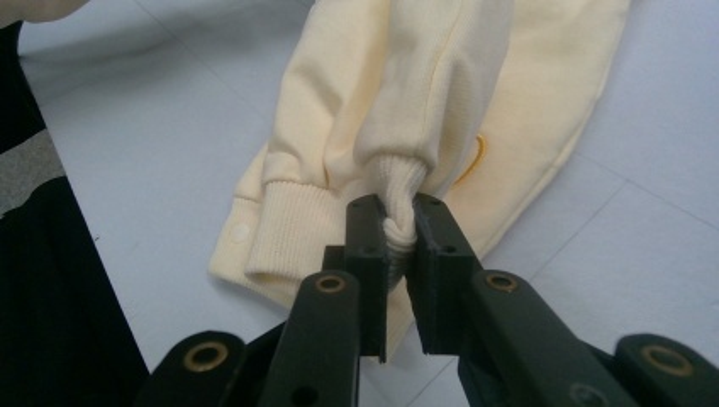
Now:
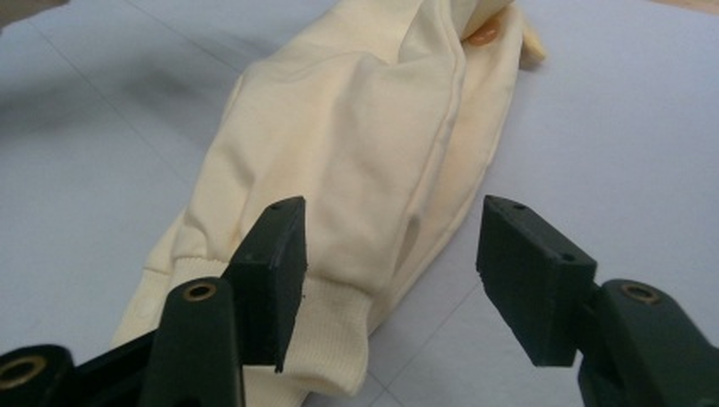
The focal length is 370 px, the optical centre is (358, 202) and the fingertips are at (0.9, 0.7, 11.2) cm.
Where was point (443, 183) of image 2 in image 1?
[545, 118]
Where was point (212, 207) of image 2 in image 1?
[299, 131]
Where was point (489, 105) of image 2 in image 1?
[598, 34]
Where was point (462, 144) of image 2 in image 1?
[565, 77]
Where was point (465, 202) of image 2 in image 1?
[572, 137]
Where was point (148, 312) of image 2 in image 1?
[242, 238]
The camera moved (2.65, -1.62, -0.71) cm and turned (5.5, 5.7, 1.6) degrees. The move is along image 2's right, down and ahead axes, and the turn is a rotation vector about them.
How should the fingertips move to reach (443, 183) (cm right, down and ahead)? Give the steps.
In image 1: (545, 118)
Lens distortion: small
With the camera's turn undone = (545, 118) rotated by (-5.5, -5.7, -1.6) degrees = (496, 153)
Shift in x = 496 − 443 = 53 px
Pixels from centre = 496 − 358 = 138 px
Depth = (focal length × move right − pixels from centre × move ahead) / shift = (370 × 2.65 − 138 × (-0.71)) / 53 = (980.5 − (-97.98)) / 53 = 1078.48 / 53 = 20.3 cm
Right of the camera = (x − centre x) × depth / focal length = (443 − 358) × 20.3 / 370 = 4.7 cm
Down from the camera = (y − centre y) × depth / focal length = (183 − 202) × 20.3 / 370 = -1.0 cm
Offset = (right, down, depth) − fingertips = (4.7, -1.0, 20.3) − (0.9, 0.7, 11.2) = (3.8, -1.7, 9.1) cm
Between the fingers? no
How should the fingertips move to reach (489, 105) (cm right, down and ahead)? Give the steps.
In image 1: (598, 34)
Lens distortion: small
With the camera's turn undone = (598, 34) rotated by (-5.5, -5.7, -1.6) degrees = (537, 77)
Shift in x = 537 − 489 = 48 px
Pixels from centre = 537 − 358 = 179 px
Depth = (focal length × move right − pixels from centre × move ahead) / shift = (370 × 2.65 − 179 × (-0.71)) / 48 = (980.5 − (-127.09)) / 48 = 1107.59 / 48 = 23.1 cm
Right of the camera = (x − centre x) × depth / focal length = (489 − 358) × 23.1 / 370 = 8.2 cm
Down from the camera = (y − centre y) × depth / focal length = (105 − 202) × 23.1 / 370 = -6.1 cm
Offset = (right, down, depth) − fingertips = (8.2, -6.1, 23.1) − (0.9, 0.7, 11.2) = (7.3, -6.8, 11.9) cm
Between the fingers? no
